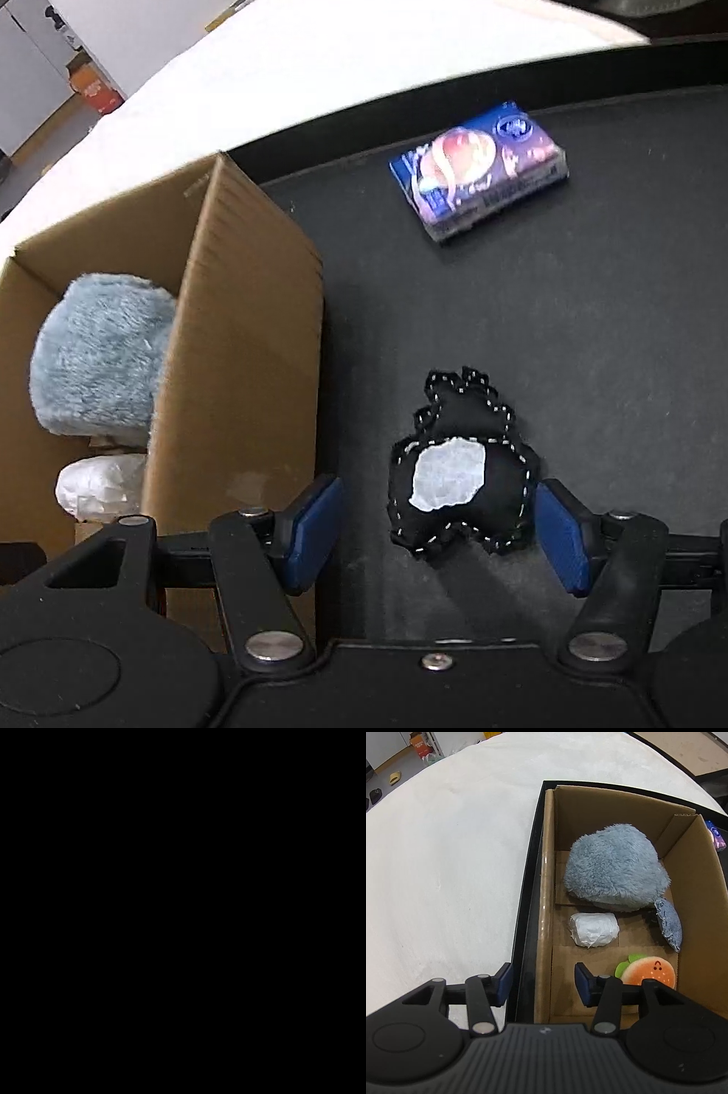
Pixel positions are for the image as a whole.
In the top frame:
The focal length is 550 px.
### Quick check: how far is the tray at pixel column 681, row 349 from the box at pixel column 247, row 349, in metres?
0.155m

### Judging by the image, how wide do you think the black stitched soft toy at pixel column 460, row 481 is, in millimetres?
51mm

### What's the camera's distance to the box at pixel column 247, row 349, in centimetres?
17.2cm

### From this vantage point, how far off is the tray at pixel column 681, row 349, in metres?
0.192m

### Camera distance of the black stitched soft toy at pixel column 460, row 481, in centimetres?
17.8cm

